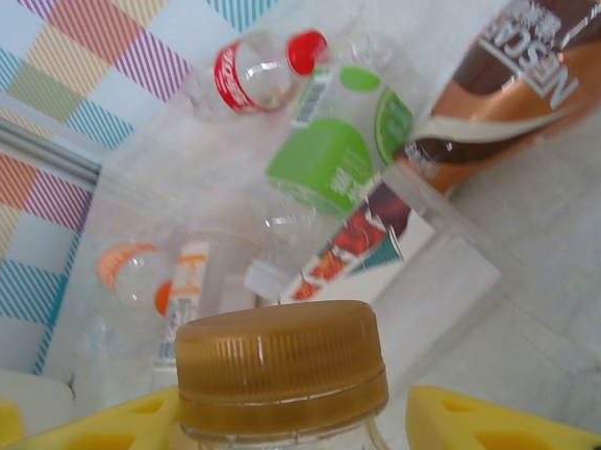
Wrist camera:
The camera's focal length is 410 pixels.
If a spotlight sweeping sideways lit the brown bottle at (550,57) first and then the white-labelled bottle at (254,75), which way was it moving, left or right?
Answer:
left
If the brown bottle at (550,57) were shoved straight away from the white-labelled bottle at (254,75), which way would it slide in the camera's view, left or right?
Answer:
right
